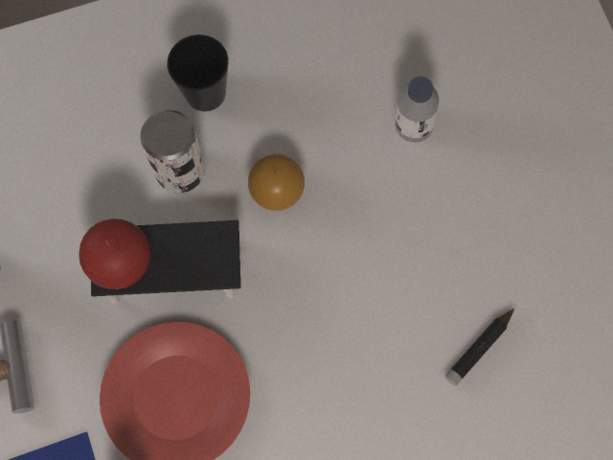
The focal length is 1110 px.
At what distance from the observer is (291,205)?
1403 mm

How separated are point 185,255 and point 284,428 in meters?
0.242

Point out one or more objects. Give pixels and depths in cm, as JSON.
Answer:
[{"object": "can", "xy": [172, 150], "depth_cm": 133.1}, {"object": "bottle", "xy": [417, 110], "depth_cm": 137.6}]

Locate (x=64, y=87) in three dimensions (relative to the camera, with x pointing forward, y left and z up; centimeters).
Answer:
(149.6, 32.5, 19.1)

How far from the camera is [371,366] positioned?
1.367m

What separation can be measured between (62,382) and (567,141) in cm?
71.5

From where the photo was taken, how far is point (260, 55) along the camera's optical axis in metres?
1.504

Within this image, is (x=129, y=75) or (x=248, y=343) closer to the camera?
(x=248, y=343)

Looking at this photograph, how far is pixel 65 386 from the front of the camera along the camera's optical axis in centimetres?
136.9

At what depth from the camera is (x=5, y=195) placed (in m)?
1.449

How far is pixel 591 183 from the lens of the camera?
1.435m

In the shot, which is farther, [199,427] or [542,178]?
[542,178]

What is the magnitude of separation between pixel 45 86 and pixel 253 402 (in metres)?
0.513

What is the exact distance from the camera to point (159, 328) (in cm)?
137.3

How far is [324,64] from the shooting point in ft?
4.911

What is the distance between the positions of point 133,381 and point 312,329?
9.03 inches

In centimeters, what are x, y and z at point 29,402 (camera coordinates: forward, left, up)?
(134.3, 33.5, -20.8)
